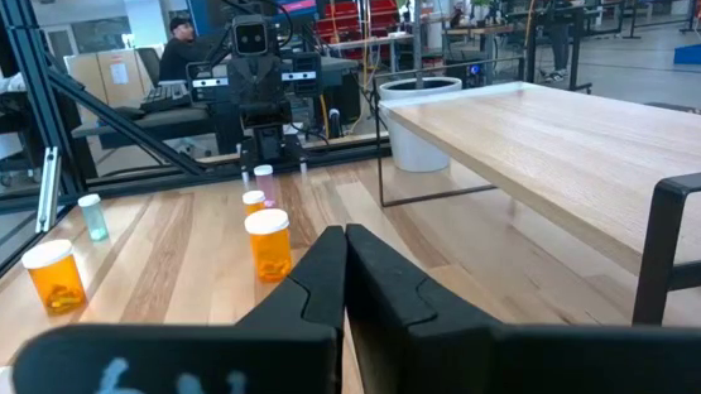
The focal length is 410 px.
How big is the gap between the gripper tips and the white cap located at (268, 221)? Report lengths in centimeters. Tell me briefly.
32.1 centimeters from the fingertips.
